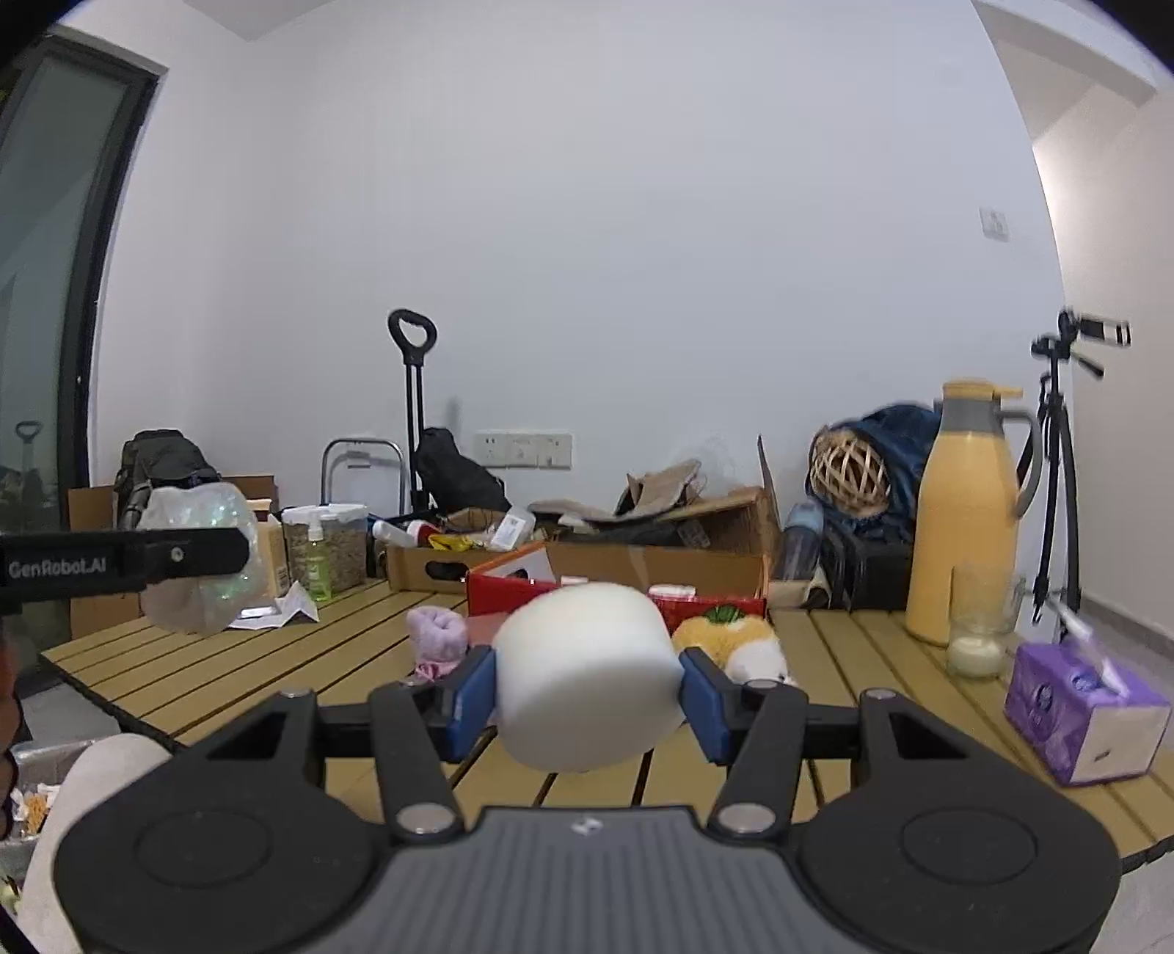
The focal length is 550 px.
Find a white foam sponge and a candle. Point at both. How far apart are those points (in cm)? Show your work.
White foam sponge: at (588, 683), depth ≈ 11.8 cm
Candle: at (976, 624), depth ≈ 43.2 cm
Difference across the image ≈ 38.6 cm
Depth difference = 43.2 - 11.8 = 31.4 cm
Distance = sqrt(difference across the image^2 + depth difference^2) = sqrt(38.6^2 + 31.4^2) = 49.8 cm
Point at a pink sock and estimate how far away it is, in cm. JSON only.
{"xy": [439, 639], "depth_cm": 46.0}
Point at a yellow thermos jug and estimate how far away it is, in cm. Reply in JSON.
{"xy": [965, 522], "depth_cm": 50.6}
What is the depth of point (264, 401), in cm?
151.0
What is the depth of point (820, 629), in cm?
62.0
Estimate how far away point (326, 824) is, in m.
0.051
